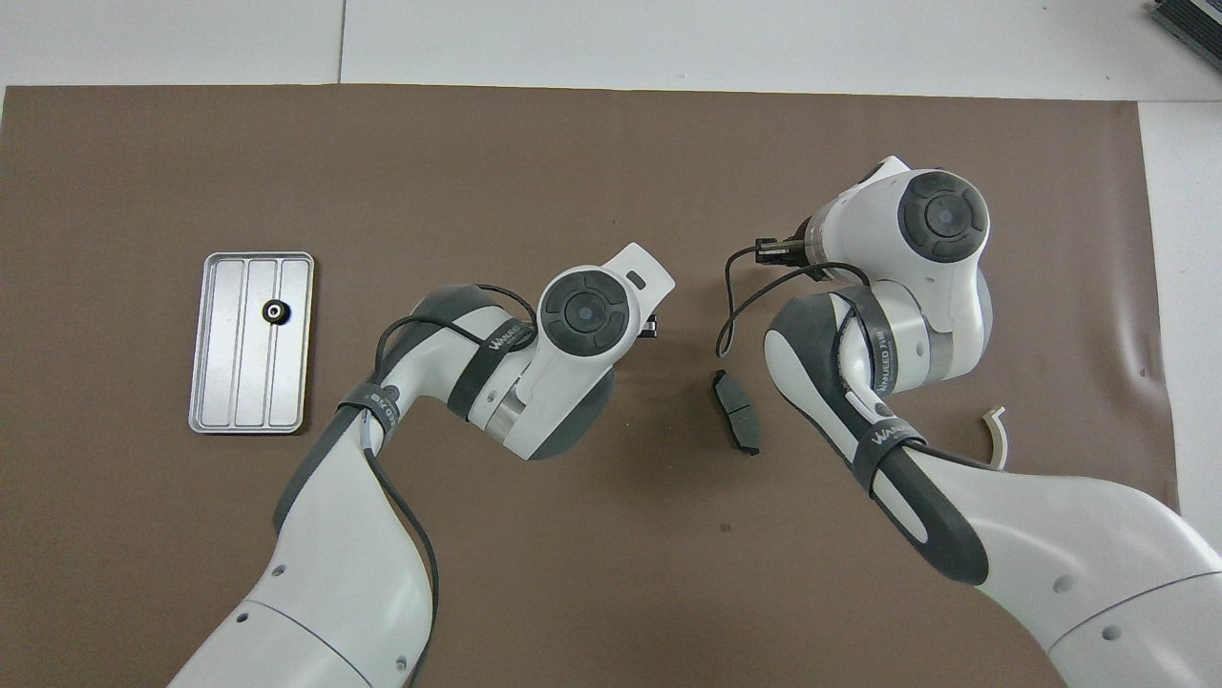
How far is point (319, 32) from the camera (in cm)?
94.0
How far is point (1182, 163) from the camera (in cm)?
92.1
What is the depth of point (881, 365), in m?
0.504
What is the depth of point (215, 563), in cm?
82.4
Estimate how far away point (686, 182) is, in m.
0.914
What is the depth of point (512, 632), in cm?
82.6
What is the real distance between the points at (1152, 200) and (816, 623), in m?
0.749
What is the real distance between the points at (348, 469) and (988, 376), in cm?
81.2
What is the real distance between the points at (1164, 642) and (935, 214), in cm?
29.7
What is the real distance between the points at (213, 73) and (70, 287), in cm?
35.4
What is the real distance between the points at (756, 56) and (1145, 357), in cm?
67.4
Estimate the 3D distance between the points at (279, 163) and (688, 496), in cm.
72.5
